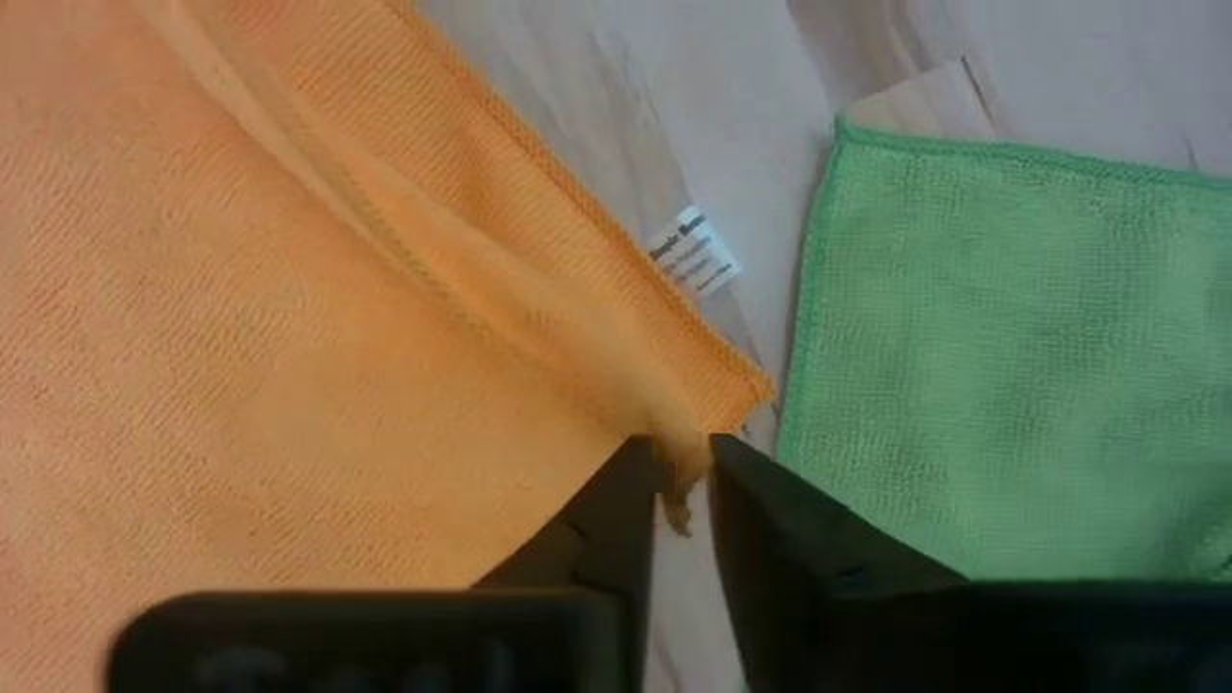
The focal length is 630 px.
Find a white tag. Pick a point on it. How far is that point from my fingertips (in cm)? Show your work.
Where the fingertips would meet: at (678, 455), depth ≈ 10.9 cm
White tag: at (695, 255), depth ≈ 16.6 cm
Forward = object depth - fingertip depth = 16.6 - 10.9 = 5.7 cm
Right of the fingertips ≈ 1.0 cm
Down from the fingertips ≈ -4.4 cm
Total distance = sqrt(forward^2 + right^2 + down^2) = sqrt(5.7^2 + 1.0^2 + (-4.4)^2) = 7.3 cm
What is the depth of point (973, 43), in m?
0.169
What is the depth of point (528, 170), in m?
0.164
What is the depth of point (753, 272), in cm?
16.7
